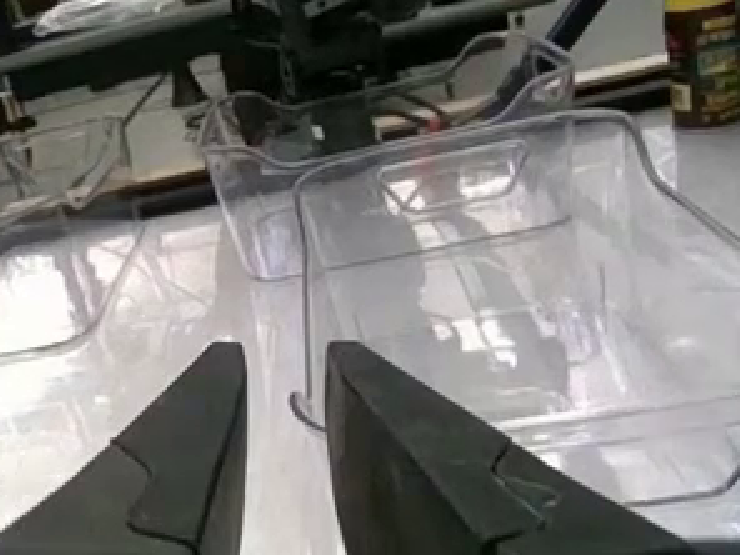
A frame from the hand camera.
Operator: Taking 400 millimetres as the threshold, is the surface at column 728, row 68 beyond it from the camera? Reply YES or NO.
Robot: YES
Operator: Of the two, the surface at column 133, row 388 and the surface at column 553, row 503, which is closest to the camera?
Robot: The surface at column 553, row 503 is in front.
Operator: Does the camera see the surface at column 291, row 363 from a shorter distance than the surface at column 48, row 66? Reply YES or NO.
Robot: YES
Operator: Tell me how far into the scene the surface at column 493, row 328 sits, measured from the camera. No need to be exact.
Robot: I'd estimate 472 millimetres.
